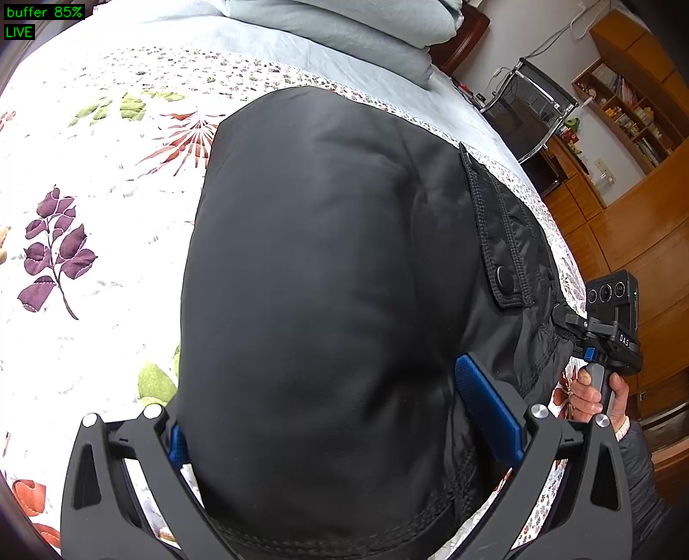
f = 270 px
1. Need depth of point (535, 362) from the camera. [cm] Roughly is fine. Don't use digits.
thirteen centimetres
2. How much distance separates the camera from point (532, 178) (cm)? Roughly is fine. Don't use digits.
one hundred twelve centimetres
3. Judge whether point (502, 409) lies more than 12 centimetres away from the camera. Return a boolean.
false
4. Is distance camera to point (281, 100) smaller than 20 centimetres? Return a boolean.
true
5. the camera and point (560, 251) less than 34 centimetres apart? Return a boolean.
false
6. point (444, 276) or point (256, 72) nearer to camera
point (444, 276)
